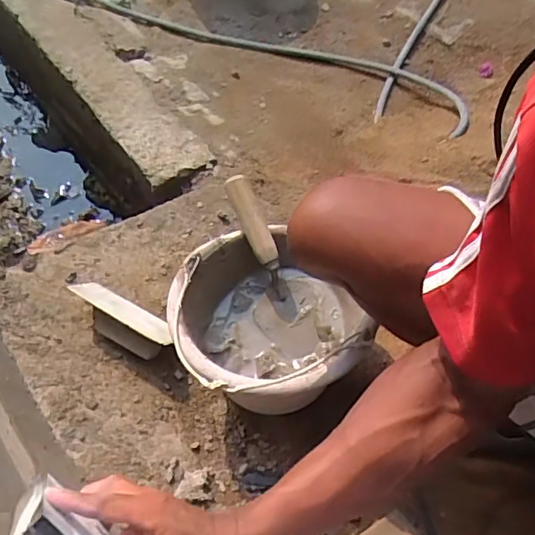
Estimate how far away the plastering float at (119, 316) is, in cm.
78.5
